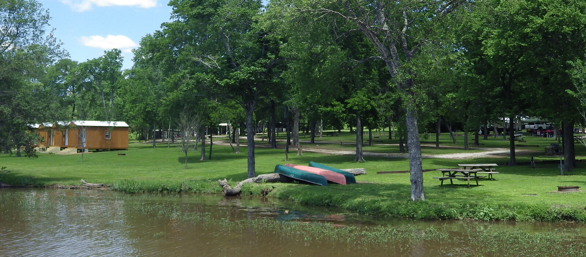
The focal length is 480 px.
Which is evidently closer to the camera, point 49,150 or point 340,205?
point 340,205

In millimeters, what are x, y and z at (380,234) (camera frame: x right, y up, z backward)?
(2431, -2939, -13219)

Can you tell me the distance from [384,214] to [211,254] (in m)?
6.86

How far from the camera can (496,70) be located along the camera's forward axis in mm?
29000

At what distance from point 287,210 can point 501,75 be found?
18843mm

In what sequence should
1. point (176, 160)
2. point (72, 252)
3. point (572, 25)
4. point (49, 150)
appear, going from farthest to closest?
point (49, 150), point (176, 160), point (572, 25), point (72, 252)

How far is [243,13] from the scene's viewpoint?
82.9ft

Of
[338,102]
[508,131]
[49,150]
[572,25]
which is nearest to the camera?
[572,25]

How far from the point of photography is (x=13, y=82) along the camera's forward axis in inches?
1091

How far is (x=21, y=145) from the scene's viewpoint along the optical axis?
27219 mm

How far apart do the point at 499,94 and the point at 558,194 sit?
15786 mm

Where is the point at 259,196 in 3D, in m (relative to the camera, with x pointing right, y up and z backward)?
(-1.56, -3.14, -21.95)

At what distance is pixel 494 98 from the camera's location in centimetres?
3136

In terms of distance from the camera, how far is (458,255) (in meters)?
11.1

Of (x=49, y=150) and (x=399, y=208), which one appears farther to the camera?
(x=49, y=150)

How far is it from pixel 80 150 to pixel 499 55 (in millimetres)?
45788

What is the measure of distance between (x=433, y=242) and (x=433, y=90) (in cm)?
972

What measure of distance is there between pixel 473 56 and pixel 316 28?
15.9 m

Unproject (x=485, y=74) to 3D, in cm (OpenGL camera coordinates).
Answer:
(1229, 342, -3041)

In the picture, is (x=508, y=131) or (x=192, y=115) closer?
(x=192, y=115)

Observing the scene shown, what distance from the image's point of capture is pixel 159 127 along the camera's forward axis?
259 ft

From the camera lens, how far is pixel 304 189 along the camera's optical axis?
21.0 m

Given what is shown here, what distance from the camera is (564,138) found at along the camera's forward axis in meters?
27.2
